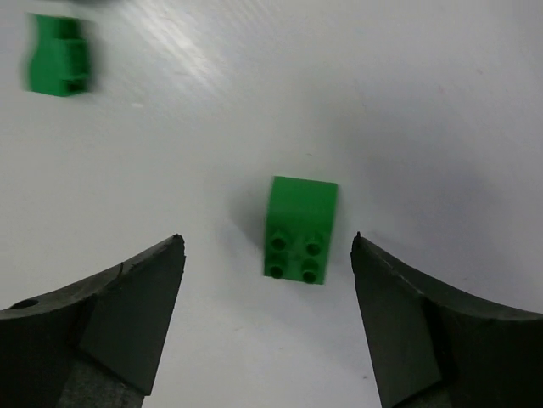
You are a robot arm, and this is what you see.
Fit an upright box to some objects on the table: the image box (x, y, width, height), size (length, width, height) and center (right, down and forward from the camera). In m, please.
green toy block: [27, 14, 64, 83], [0.032, 0.019, 0.015], [-0.091, -0.064, 0.146] m
green toy block: [264, 177, 75, 107], [0.045, 0.031, 0.022], [0.014, 0.013, 0.161] m

